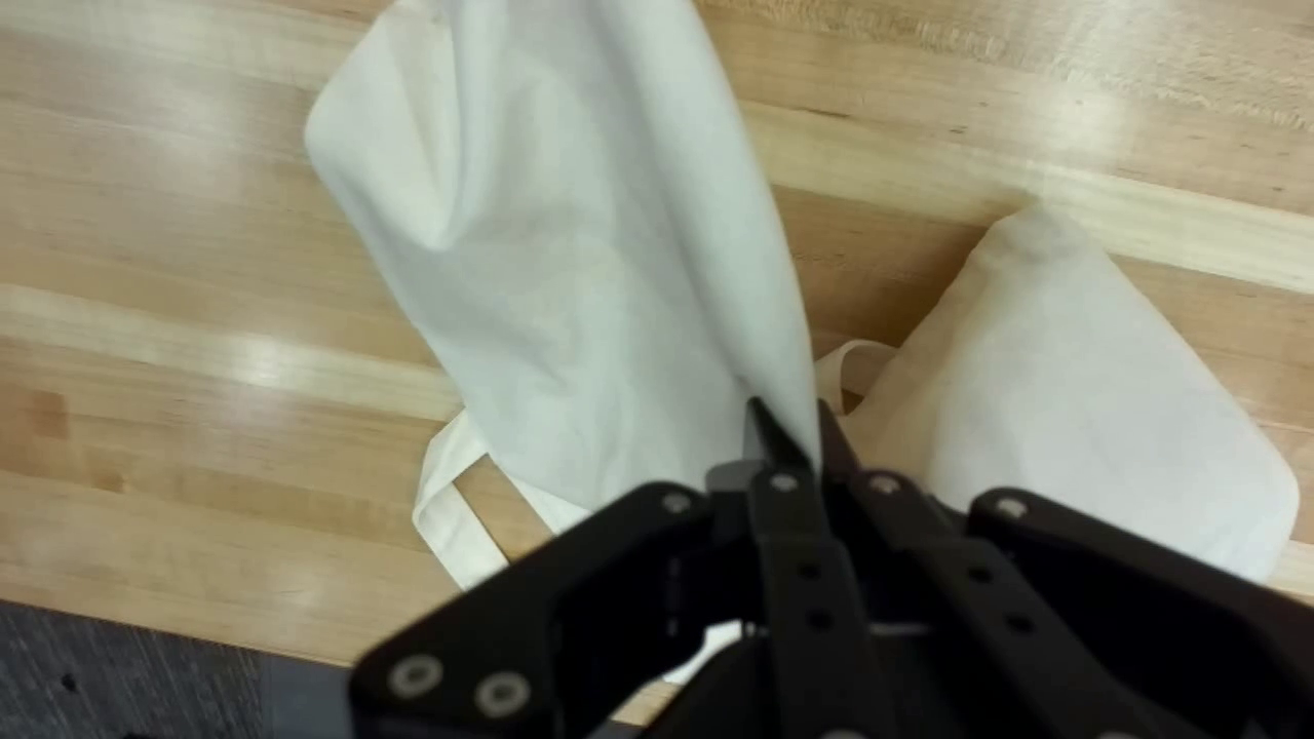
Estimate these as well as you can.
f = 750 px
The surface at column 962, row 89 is 0.00 m above the work surface.
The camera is 0.28 m above the work surface.
